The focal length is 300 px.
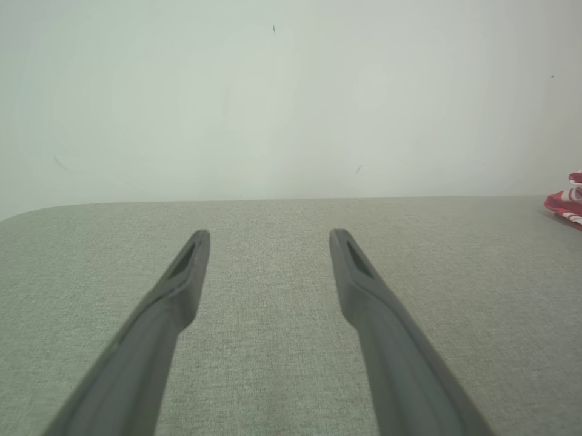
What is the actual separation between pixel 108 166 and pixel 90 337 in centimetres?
43.3

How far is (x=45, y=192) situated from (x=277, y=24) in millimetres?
541

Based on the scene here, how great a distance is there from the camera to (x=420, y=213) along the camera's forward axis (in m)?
0.433

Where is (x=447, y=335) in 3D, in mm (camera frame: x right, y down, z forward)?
(124, 93, 236)

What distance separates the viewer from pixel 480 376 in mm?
208

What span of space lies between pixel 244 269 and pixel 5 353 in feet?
0.652

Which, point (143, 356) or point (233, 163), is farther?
point (233, 163)

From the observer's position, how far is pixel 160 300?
0.074 m

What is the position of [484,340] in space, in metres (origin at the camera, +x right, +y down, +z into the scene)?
(0.152, 0.096, 0.234)

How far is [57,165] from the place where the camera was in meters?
0.519

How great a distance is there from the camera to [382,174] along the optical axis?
653 mm

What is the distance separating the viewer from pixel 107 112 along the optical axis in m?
0.501

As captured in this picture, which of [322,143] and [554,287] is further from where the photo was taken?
[322,143]

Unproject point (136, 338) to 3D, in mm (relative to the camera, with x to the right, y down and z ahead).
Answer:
(-36, 28, 63)

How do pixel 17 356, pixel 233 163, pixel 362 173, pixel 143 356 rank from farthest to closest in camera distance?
1. pixel 362 173
2. pixel 233 163
3. pixel 17 356
4. pixel 143 356

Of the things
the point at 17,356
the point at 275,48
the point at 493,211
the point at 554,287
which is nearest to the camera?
the point at 17,356

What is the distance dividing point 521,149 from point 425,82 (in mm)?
297

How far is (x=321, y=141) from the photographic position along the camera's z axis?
0.599 metres

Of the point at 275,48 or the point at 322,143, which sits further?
the point at 322,143

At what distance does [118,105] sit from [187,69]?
5.47 inches

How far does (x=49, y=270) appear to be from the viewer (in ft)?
0.888

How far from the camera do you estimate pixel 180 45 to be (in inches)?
19.06

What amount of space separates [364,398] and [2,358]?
259 mm
